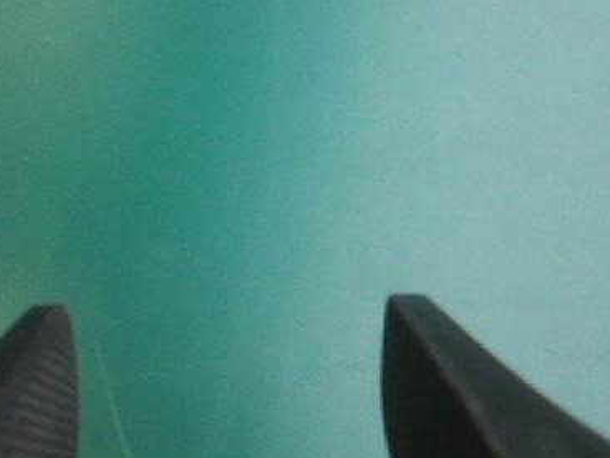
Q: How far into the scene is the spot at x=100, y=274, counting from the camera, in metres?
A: 0.327 metres.
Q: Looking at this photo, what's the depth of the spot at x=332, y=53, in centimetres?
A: 35.8 centimetres.
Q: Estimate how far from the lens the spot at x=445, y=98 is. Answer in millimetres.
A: 358 millimetres.
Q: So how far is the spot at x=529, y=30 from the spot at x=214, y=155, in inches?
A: 5.9 inches.
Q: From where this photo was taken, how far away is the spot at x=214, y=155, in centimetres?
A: 34.3 centimetres.
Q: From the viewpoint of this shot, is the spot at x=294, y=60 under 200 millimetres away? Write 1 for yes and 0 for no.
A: 0
